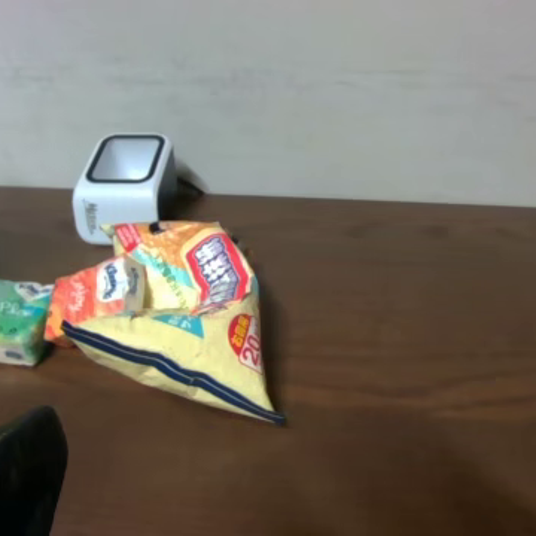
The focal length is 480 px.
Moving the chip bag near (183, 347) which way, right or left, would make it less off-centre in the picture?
Right.
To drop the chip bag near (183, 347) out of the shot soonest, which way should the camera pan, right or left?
Right.
